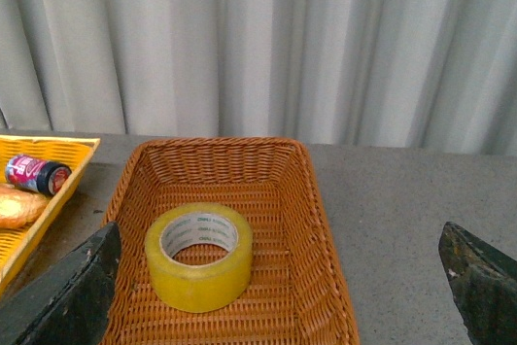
Input: Is the tape seen at column 202, row 288's width under 63 mm?
A. Yes
B. No
Output: B
